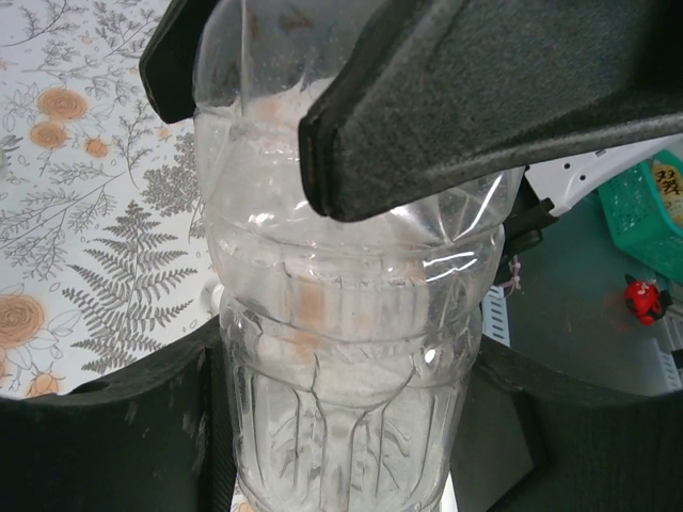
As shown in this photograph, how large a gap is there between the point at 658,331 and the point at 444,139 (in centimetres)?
85.8

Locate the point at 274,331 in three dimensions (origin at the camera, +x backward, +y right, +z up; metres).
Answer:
(-0.088, -0.013, -0.016)

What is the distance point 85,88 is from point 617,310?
0.796 meters

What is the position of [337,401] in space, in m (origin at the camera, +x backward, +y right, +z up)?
(-0.089, 0.000, -0.031)

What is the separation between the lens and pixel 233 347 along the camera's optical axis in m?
0.098

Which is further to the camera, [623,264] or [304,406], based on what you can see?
[623,264]

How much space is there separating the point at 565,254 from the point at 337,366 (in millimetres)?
701

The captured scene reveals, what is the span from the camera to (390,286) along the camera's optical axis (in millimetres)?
82

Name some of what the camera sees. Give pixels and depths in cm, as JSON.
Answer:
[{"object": "plain colourless bottle", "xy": [342, 320], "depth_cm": 8.3}, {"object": "green basket", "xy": [640, 203], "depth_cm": 72.1}]

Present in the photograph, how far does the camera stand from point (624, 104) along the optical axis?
0.205 ft

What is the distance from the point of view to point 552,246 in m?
0.673

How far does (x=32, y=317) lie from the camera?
0.310 metres

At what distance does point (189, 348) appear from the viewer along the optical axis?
0.324ft

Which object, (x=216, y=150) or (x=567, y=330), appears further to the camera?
(x=567, y=330)

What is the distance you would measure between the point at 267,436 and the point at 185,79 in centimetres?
8.2

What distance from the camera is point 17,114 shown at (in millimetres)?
374

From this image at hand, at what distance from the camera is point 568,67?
54 mm

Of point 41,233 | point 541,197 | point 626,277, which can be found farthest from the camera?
point 626,277
